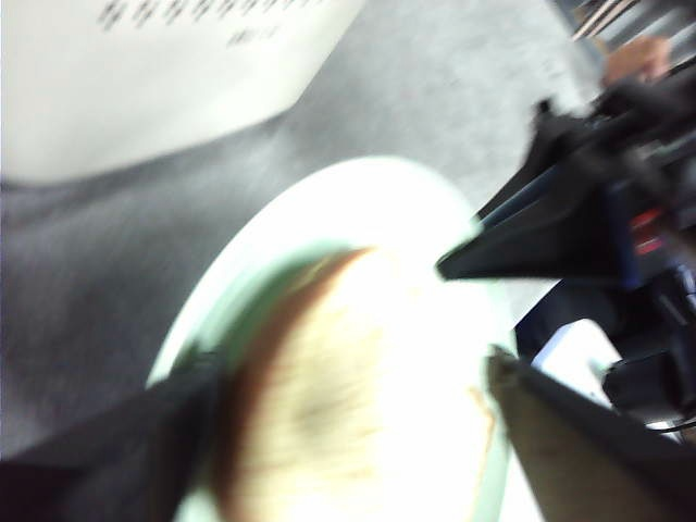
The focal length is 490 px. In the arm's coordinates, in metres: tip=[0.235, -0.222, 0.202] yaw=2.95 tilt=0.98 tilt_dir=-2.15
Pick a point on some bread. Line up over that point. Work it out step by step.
Bread: pixel (356, 419)
Where the gripper would land: (354, 362)
Gap right in the picture ≈ 0.002 m
Gap up in the picture ≈ -0.014 m
Picture right, in the arm's axes = (cos(yaw), sin(yaw)) = (cos(2.95), sin(2.95)) = (-0.982, 0.190)
Picture up, in the arm's axes = (-sin(yaw), cos(yaw)) = (-0.190, -0.982)
Move = gap right × picture right + gap up × picture up = 0.002 × (-0.982, 0.190) + (-0.014) × (-0.190, -0.982) = (0.001, 0.014) m
Target = tip + move = (0.235, -0.222) + (0.001, 0.014) = (0.236, -0.208) m
Length of the move = √(0.001² + 0.014²) = 0.014 m
Already lined up (within 0.02 m)? 0.014 < 0.02, so yes
